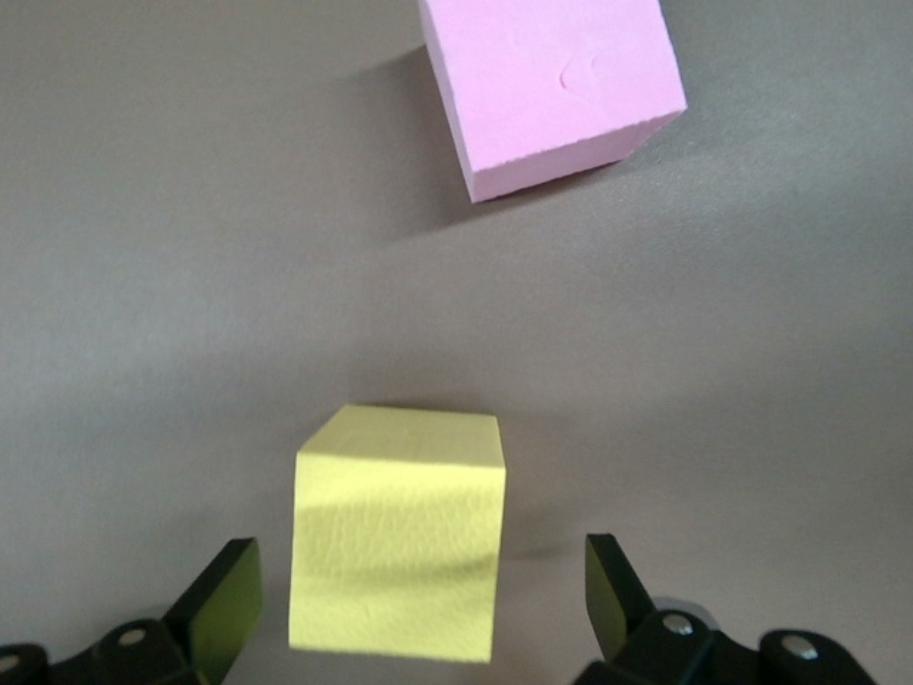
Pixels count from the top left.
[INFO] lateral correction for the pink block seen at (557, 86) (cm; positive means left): -4
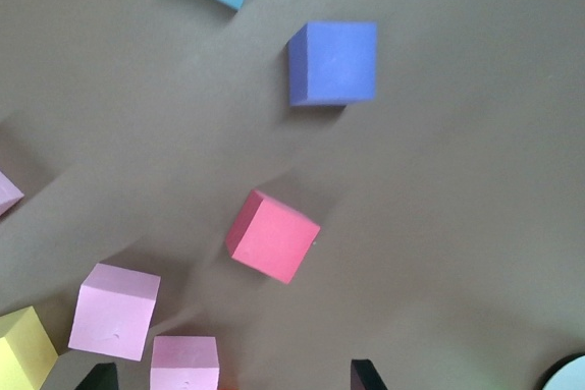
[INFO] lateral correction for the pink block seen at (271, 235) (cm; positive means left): -2
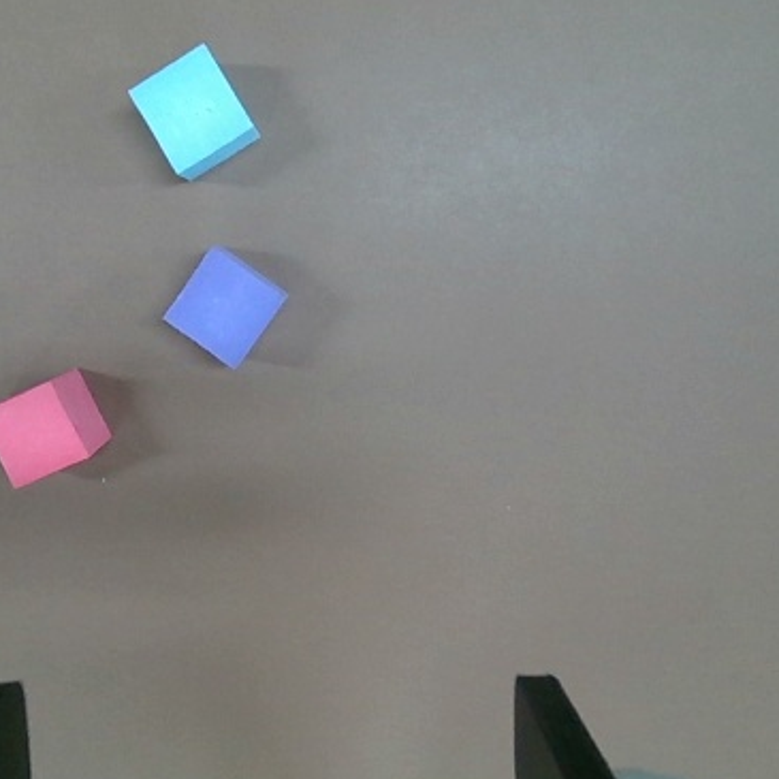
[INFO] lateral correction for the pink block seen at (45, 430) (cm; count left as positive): 18
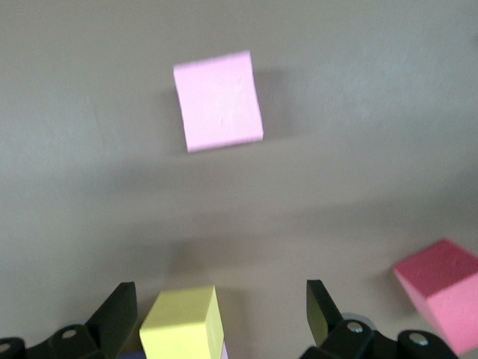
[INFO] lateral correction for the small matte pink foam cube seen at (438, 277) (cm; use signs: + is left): -18
